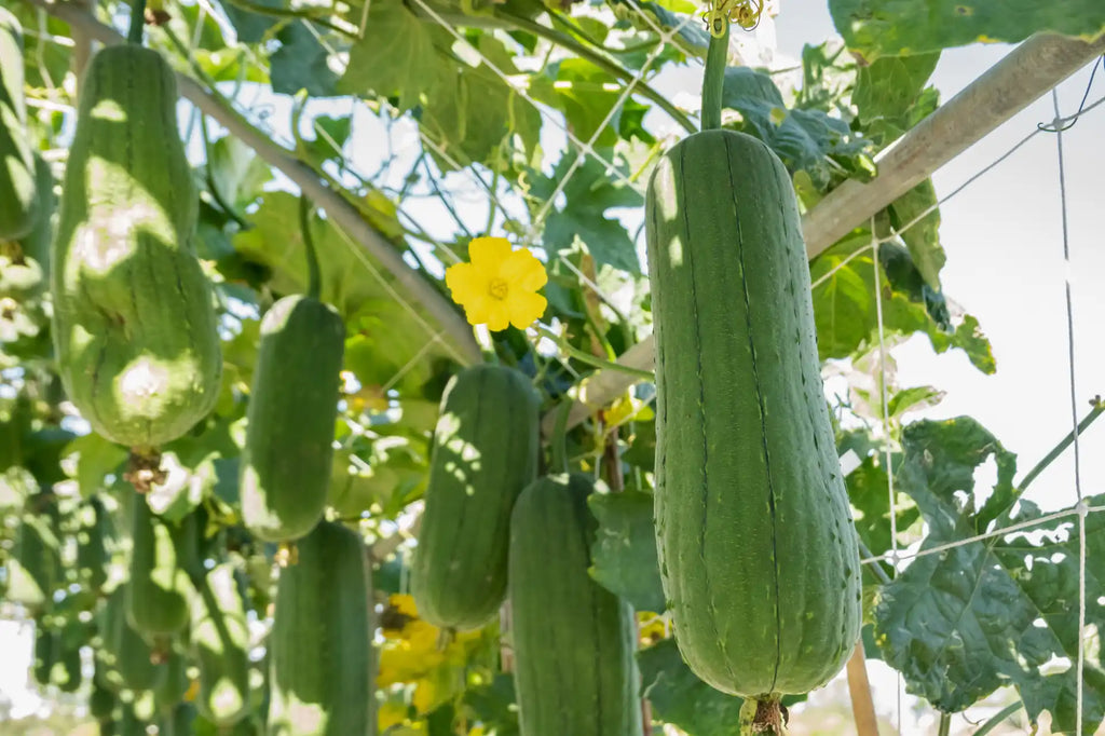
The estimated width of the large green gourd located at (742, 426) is 0.093 metres.
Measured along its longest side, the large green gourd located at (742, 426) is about 0.310 metres.
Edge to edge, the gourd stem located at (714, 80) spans 0.013 metres.
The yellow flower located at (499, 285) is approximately 0.066 metres in width.
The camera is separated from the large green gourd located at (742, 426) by 0.994 metres.
